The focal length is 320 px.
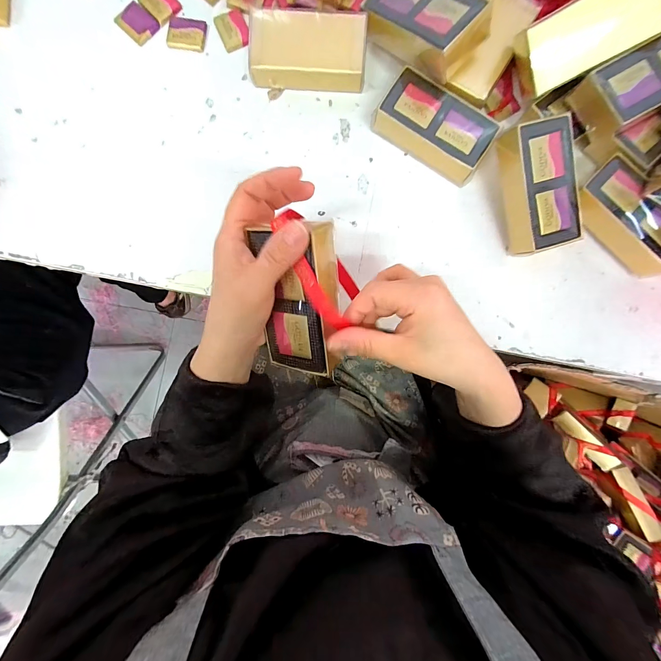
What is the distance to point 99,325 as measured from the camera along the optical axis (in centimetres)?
108.9

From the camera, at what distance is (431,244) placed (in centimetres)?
34.3

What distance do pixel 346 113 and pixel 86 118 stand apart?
28.5cm

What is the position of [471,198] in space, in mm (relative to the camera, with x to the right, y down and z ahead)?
(151, -142, 344)

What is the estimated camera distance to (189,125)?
0.351 m

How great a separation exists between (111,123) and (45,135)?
7.2 cm

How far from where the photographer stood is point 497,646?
18.1cm

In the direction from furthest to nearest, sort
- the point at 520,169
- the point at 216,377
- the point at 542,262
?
the point at 542,262 → the point at 520,169 → the point at 216,377

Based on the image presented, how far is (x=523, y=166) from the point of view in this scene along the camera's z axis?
294mm

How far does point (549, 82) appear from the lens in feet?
0.984

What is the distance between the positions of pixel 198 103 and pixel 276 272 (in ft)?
0.923

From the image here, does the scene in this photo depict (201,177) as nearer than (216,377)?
No

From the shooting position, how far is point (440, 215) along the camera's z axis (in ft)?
1.136

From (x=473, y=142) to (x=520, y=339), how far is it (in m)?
0.205

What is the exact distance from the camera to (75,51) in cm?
35.5

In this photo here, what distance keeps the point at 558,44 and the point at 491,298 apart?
231 mm

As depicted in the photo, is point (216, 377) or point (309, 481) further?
point (309, 481)

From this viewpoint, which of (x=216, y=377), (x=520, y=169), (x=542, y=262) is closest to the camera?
(x=216, y=377)

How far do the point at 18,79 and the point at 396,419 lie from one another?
0.589 metres

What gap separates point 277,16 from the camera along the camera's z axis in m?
0.312

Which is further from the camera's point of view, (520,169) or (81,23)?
(81,23)

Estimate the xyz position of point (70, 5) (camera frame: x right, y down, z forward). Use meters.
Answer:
(-0.292, -0.365, 0.359)

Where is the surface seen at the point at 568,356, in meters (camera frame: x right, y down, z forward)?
(0.253, 0.027, 0.339)
